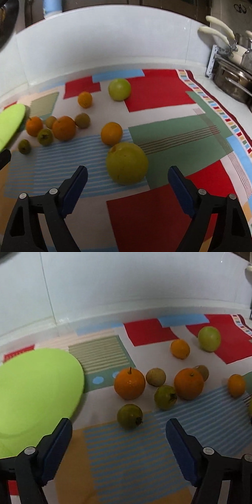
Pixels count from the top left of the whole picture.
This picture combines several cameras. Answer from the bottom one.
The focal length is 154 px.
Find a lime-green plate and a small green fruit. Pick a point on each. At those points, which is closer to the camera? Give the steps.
Lime-green plate: at (26, 400), depth: about 20.3 cm
Small green fruit: at (129, 416), depth: about 15.8 cm
Comparison: 15.8 < 20.3
Closer: small green fruit
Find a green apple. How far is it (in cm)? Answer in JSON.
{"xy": [209, 338], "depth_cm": 24.6}
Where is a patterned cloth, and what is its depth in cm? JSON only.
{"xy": [127, 460], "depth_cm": 14.3}
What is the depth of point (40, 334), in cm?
30.3
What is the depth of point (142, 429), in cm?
16.8
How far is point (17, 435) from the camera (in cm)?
15.9
